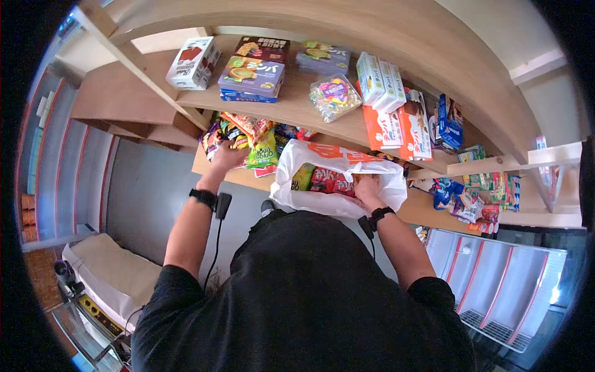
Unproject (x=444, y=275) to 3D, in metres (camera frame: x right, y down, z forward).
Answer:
(1.594, 1.038, 1.557)

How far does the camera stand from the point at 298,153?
51.6 cm

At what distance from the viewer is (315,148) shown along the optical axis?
0.615 m

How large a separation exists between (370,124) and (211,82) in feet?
1.609

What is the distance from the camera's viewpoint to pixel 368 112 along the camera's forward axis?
49.1 cm

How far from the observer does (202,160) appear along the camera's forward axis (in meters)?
0.735

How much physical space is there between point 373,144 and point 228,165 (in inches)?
15.68

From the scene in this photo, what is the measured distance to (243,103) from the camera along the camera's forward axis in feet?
1.504

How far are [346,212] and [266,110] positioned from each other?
1.221 ft

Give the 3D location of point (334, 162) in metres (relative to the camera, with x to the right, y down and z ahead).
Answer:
(0.089, -0.069, 0.580)

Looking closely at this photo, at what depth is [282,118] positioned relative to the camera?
18.97 inches

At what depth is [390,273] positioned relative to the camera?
49.2cm

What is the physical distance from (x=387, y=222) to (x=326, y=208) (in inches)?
7.25

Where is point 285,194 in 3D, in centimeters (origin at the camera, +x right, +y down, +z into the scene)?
(-5.8, 2.6, 54.3)

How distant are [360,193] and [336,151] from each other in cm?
16.2

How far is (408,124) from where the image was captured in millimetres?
470

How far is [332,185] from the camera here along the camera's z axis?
0.726m
